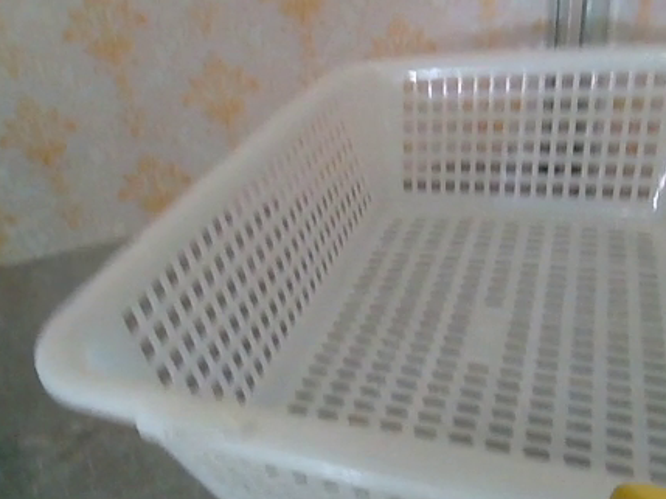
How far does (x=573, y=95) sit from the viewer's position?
1.324 ft

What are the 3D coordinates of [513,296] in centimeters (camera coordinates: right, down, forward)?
(10.3, 2.7, 35.5)

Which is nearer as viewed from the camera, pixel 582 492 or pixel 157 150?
pixel 582 492

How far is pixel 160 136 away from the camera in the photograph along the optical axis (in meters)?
0.473

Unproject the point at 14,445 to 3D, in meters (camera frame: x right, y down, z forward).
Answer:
(-0.169, 0.104, 0.306)

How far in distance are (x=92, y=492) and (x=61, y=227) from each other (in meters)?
0.273

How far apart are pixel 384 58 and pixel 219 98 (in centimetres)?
13.3

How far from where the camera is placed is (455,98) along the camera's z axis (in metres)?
0.430

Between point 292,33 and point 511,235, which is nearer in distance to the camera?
point 511,235

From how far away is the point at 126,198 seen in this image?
489 mm

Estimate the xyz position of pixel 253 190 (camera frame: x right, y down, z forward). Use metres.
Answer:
(-0.042, -0.031, 0.319)

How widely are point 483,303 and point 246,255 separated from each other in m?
0.140

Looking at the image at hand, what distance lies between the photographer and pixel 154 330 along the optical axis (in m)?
0.242

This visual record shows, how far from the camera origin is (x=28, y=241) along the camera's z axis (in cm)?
48.4

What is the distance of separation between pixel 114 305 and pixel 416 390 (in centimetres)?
15.2

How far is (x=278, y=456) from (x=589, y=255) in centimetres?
29.1

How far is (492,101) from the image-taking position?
0.423 m

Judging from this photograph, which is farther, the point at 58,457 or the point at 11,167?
the point at 11,167

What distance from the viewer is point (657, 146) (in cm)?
39.5

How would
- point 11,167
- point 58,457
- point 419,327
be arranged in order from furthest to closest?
point 11,167 > point 419,327 > point 58,457

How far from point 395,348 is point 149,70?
0.281 metres

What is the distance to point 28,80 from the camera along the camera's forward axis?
1.422ft

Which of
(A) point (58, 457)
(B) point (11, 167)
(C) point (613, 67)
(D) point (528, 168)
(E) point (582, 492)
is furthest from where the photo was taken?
(B) point (11, 167)
